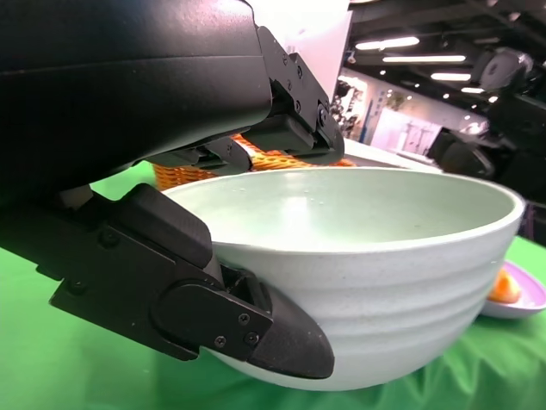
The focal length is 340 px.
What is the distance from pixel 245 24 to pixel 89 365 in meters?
0.183

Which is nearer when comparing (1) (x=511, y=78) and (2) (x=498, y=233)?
(2) (x=498, y=233)

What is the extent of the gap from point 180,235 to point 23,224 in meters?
0.030

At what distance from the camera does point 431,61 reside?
5.988 metres

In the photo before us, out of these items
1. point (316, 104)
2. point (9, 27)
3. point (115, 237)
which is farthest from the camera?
point (316, 104)

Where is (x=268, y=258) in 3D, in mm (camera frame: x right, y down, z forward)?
(-1, 16, 97)

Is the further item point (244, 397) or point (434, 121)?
point (434, 121)

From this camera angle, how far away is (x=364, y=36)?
620.6cm

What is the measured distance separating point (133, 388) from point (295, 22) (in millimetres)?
1741

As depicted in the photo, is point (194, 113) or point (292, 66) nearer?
point (194, 113)

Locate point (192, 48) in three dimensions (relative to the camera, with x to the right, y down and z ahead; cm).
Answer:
(-1.5, -2.9, 6.2)

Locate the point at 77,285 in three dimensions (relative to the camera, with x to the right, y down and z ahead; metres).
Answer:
(-0.040, 0.017, 0.070)

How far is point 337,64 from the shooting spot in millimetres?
1358

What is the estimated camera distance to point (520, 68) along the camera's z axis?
0.746 feet

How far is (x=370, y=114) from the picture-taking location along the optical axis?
6.144m

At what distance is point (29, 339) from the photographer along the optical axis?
181mm

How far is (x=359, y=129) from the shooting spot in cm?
610.0

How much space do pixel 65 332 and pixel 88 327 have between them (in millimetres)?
12

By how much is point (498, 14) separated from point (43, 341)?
6641 mm

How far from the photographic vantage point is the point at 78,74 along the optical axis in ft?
0.164

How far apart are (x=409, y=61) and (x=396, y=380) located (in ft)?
22.542

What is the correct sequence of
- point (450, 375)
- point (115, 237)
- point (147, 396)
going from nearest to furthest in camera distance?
1. point (115, 237)
2. point (147, 396)
3. point (450, 375)

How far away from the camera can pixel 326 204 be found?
24.2 centimetres
